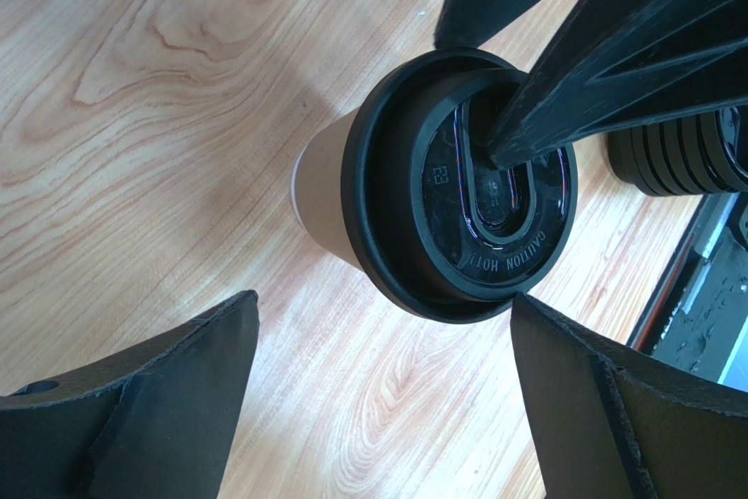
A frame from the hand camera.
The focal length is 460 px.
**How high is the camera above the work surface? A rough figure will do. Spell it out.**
Two hundred nine millimetres.

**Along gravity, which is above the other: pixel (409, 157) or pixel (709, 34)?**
Pixel (709, 34).

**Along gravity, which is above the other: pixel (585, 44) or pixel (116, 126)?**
Pixel (585, 44).

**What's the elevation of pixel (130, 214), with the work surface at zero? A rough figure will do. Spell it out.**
Zero millimetres.

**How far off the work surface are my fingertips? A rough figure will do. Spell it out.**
Eighty-three millimetres.

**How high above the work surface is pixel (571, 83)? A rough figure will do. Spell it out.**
One hundred thirty-five millimetres.

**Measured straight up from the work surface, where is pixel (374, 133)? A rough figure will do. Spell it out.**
Ninety-four millimetres.

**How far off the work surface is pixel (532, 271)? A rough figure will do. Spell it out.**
One hundred nine millimetres.

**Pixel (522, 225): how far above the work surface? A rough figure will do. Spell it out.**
One hundred eight millimetres.

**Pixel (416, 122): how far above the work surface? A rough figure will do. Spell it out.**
One hundred three millimetres.

